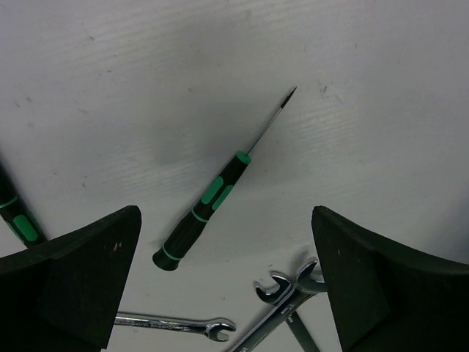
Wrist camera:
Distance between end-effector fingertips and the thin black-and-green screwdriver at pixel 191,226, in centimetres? About 4.6 cm.
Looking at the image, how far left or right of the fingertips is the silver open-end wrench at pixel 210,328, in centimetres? Close to 1.6 cm left.
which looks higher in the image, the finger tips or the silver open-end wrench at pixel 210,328 The finger tips are higher in the image.
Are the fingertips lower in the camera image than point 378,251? No.
